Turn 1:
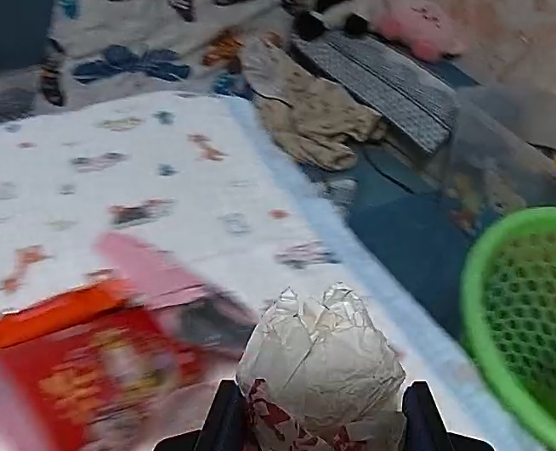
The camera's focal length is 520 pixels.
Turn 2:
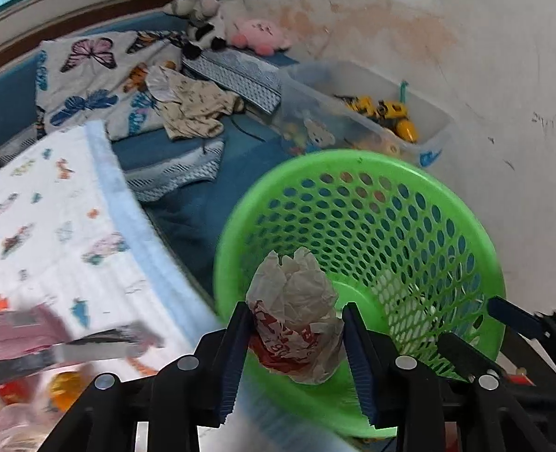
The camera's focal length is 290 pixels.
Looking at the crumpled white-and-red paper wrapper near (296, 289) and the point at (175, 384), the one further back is the crumpled white-and-red paper wrapper near (296, 289).
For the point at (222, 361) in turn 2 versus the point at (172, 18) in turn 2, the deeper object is the point at (172, 18) in turn 2.
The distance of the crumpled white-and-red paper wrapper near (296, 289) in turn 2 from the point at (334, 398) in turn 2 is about 0.112 m.
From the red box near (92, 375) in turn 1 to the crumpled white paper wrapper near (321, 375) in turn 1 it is 0.140 m.
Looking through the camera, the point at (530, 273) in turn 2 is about 0.637 m away.
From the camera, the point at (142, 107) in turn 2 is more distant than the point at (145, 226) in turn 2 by 0.564 m.
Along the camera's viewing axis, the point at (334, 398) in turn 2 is 0.173 m out.
